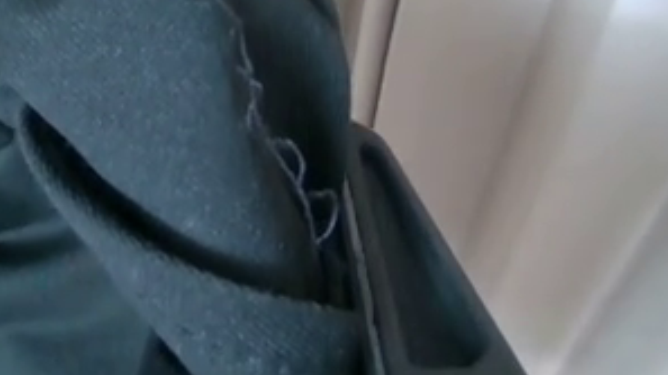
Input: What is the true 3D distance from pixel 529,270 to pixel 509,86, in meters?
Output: 0.214 m.
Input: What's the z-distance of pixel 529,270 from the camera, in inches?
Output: 33.3 in.
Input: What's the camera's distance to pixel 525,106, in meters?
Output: 0.756 m.
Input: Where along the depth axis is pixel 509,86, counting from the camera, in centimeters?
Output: 77.3 cm.
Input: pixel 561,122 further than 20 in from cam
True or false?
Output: True.
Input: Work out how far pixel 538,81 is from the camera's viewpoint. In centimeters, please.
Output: 71.5 cm.
